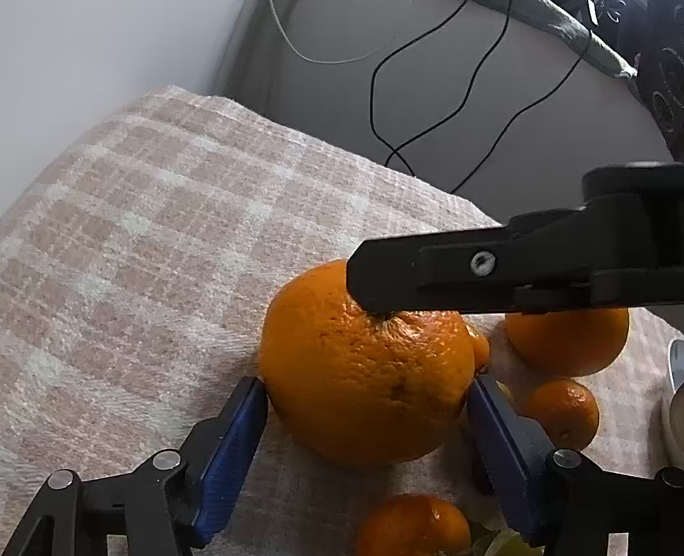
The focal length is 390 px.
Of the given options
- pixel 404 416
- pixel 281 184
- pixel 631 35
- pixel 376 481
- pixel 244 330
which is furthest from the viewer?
pixel 631 35

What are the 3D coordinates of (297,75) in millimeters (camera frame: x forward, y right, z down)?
(505, -67, -290)

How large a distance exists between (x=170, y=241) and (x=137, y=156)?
6.9 centimetres

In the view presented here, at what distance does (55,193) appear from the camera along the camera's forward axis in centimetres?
15.9

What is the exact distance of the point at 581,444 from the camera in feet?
0.443

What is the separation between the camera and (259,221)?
0.199 meters

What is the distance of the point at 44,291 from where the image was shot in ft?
0.425

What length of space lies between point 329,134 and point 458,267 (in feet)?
1.734

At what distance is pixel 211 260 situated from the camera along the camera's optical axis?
0.173 metres

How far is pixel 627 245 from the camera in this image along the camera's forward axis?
0.142ft

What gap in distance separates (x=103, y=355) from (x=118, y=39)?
201 millimetres

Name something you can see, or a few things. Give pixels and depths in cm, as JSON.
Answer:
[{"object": "large orange", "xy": [370, 367], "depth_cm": 9.7}, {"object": "checked cloth", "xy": [123, 272], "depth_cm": 15.2}]

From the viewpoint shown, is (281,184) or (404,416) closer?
(404,416)

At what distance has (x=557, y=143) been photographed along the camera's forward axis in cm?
49.8

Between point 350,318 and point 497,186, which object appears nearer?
point 350,318

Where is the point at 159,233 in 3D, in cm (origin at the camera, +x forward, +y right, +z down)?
(17.1, -8.7, -2.1)

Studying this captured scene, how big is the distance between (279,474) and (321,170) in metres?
0.185

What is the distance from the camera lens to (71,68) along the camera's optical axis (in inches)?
6.26
